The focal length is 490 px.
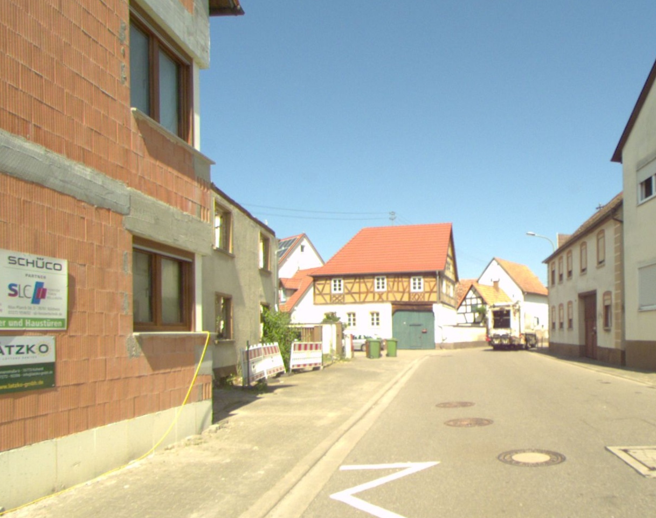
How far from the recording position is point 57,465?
539 cm

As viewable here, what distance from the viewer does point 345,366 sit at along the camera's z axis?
22.1 metres

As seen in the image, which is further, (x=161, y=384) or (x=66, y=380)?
(x=161, y=384)

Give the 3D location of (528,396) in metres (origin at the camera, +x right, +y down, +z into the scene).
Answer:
(4.67, 3.15, 10.42)

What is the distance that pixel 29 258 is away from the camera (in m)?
5.42

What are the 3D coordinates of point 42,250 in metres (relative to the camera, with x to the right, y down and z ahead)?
(-2.60, -0.02, 5.55)

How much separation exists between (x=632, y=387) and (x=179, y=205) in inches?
451

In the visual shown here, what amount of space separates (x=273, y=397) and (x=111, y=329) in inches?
275

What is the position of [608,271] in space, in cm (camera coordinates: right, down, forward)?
(1160, 36, 1839)

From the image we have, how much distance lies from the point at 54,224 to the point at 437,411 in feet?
23.1

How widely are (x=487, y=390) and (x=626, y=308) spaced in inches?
324

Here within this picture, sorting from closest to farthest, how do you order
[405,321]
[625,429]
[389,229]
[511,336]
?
[625,429] → [511,336] → [405,321] → [389,229]

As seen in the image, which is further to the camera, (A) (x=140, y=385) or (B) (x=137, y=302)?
(B) (x=137, y=302)

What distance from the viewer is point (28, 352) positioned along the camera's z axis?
528 cm

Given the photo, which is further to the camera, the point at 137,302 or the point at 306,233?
the point at 306,233

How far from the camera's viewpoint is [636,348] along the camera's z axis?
49.7 ft

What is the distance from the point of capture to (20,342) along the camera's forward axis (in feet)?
17.1

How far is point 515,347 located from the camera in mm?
32649

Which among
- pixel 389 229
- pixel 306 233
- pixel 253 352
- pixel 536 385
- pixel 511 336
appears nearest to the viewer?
pixel 536 385

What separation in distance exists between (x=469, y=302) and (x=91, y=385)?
43.6 metres

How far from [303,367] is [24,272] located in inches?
521

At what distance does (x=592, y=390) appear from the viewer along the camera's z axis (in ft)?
36.4

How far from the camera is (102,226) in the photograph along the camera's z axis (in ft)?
20.9
